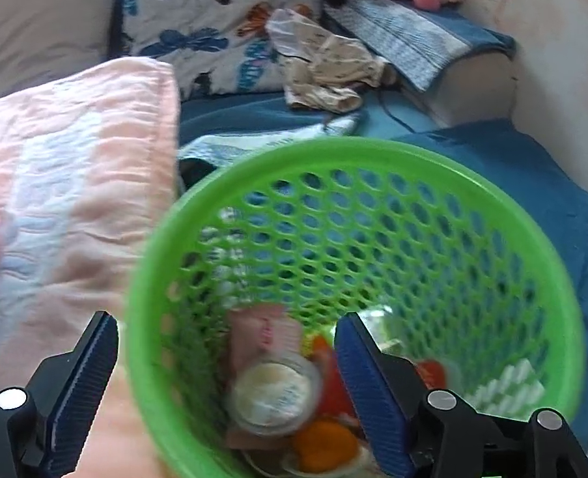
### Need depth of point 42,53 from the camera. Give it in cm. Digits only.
89.5

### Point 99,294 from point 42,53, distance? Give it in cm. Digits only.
106.1

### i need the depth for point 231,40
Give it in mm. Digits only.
996

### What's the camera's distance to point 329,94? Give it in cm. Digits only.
90.5

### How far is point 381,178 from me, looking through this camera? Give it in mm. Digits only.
307

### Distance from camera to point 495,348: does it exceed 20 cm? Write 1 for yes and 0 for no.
1

